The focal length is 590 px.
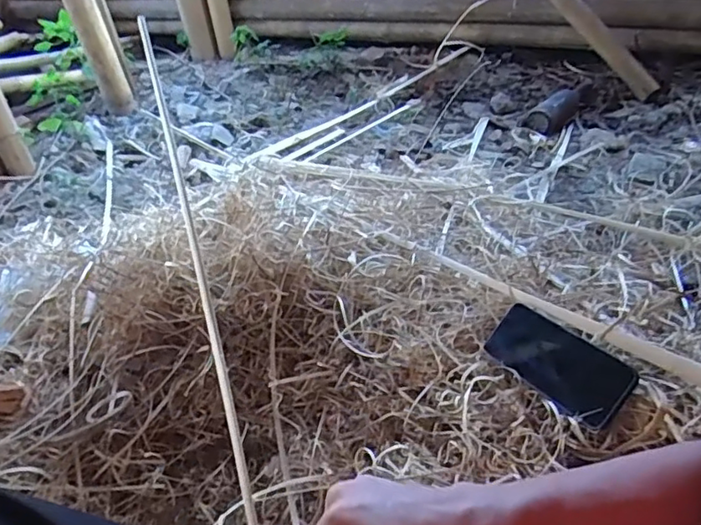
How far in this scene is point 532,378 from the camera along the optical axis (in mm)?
693

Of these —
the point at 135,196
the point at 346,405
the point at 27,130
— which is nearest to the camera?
the point at 346,405

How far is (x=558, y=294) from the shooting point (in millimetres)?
822

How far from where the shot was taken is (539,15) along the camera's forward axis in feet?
6.075

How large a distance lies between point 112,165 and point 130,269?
2.653 feet

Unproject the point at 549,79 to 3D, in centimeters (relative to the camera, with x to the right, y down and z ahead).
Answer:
(62.8, -57.8, 186.4)

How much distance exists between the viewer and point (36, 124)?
177.3 cm

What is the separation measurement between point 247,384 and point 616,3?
1.630m

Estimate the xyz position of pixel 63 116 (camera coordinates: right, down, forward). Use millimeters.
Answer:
(-877, -447, 1805)

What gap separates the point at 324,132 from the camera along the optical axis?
1.652 metres

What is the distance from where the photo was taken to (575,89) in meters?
1.735

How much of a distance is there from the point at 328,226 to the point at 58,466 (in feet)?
1.627

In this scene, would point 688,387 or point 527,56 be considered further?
point 527,56

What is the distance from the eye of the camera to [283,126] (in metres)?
1.715

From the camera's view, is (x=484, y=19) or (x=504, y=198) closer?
(x=504, y=198)

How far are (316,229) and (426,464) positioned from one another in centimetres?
40.2

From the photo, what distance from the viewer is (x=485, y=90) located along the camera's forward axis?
1.848 m

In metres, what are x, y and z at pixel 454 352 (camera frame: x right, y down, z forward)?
(0.131, 0.114, 0.745)

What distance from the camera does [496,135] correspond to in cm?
163.1

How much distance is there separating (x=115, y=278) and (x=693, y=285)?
93.2 centimetres

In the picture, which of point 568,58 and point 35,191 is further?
point 568,58

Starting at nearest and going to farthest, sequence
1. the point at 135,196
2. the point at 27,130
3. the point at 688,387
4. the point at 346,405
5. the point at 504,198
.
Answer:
1. the point at 688,387
2. the point at 346,405
3. the point at 504,198
4. the point at 135,196
5. the point at 27,130

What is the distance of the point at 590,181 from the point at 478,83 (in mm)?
608
